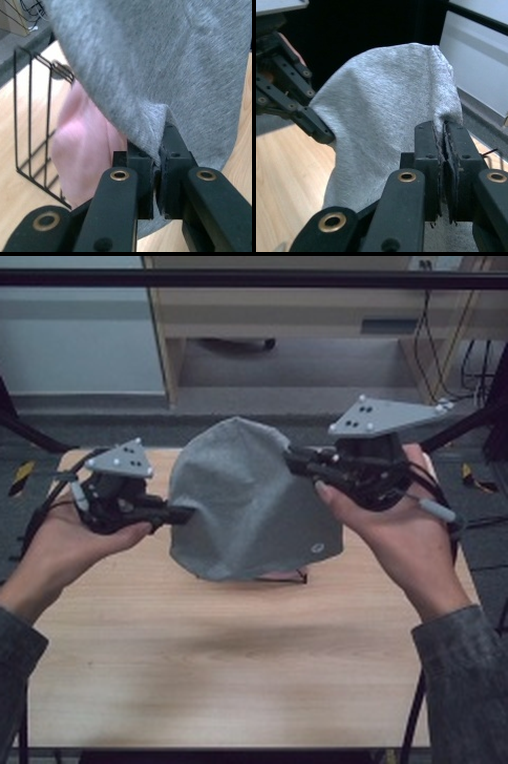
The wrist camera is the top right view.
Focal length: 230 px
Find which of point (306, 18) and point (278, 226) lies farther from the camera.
point (306, 18)

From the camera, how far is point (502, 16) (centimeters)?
122

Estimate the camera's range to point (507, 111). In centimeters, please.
144

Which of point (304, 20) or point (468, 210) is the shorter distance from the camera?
point (468, 210)

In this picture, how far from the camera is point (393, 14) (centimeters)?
144

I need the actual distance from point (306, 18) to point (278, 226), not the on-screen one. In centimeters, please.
115

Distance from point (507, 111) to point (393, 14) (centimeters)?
99

